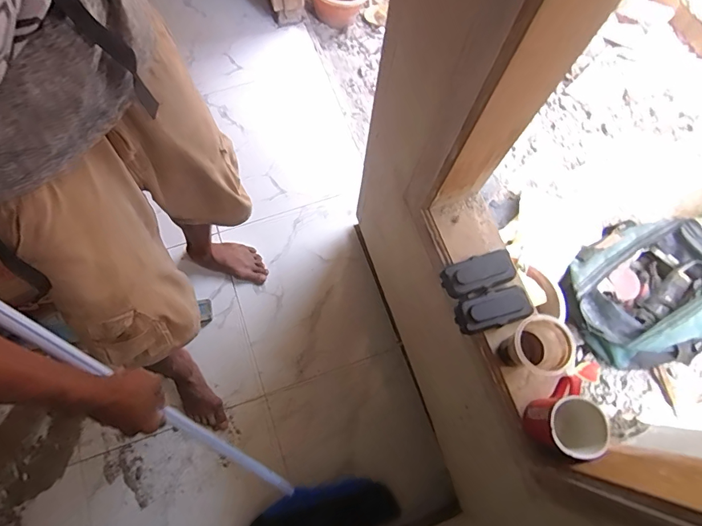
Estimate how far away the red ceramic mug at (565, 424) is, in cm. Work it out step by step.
Endpoints: (524, 407), (609, 445)
True size ≈ 11.7 cm
Size in the image = √((609 - 524)² + (445 - 407)²) = 93 px
Focal length ≈ 410 px
Depth = focal length · true size / size in the image = 410 · 11.7 / 93 = 51.6 cm
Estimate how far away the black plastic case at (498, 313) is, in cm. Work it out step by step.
Endpoints: (455, 322), (529, 297)
True size ≈ 11.1 cm
Size in the image = √((529 - 455)² + (322 - 297)²) = 78 px
Depth = focal length · true size / size in the image = 410 · 11.1 / 78 = 58.3 cm
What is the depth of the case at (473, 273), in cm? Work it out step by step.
Endpoints: (442, 286), (513, 262)
True size ≈ 11.1 cm
Size in the image = √((513 - 442)² + (286 - 262)²) = 75 px
Depth = focal length · true size / size in the image = 410 · 11.1 / 75 = 60.7 cm
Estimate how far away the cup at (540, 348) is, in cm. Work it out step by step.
Endpoints: (496, 350), (576, 350)
True size ≈ 10.7 cm
Size in the image = 576 - 496 = 80 px
Depth = focal length · true size / size in the image = 410 · 10.7 / 80 = 54.8 cm
